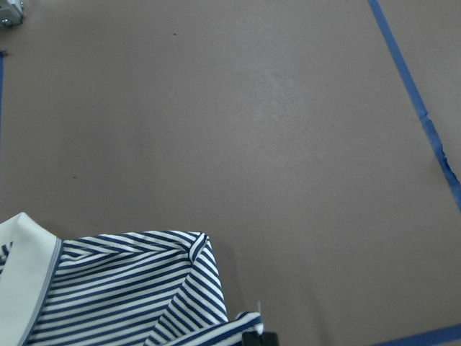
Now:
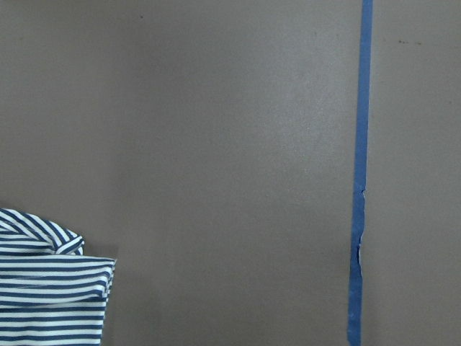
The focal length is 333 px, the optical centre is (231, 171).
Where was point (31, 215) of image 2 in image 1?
[149, 232]
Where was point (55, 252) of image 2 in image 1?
[188, 254]
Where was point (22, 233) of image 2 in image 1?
[148, 250]
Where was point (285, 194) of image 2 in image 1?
[365, 138]
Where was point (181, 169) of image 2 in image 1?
[266, 147]
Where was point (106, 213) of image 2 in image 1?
[217, 206]
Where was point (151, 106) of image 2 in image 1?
[216, 104]
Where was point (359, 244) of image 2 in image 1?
[444, 157]
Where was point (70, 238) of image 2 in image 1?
[196, 237]
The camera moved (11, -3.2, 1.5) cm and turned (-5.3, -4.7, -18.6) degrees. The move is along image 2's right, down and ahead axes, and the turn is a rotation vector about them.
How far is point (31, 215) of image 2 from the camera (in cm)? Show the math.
Match in image 1: (149, 232)
Lens distortion: small
Without the rotation = (149, 232) rotated by (5.3, 4.7, 18.6) degrees = (168, 176)
Shift in x = 168 - 31 = 137 px
Pixels from centre = 168 - 231 = -63 px
Depth = (focal length * move right - pixels from centre * move ahead) / shift = (333 * 11 - (-63) * 1.5) / 137 = (3663 - (-94.5)) / 137 = 3757.5 / 137 = 27.4 cm
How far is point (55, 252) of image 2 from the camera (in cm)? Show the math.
Match in image 1: (188, 254)
Lens distortion: small
Without the rotation = (188, 254) rotated by (5.3, 4.7, 18.6) degrees = (197, 209)
Shift in x = 197 - 55 = 142 px
Pixels from centre = 197 - 231 = -34 px
Depth = (focal length * move right - pixels from centre * move ahead) / shift = (333 * 11 - (-34) * 1.5) / 142 = (3663 - (-51)) / 142 = 3714 / 142 = 26.2 cm
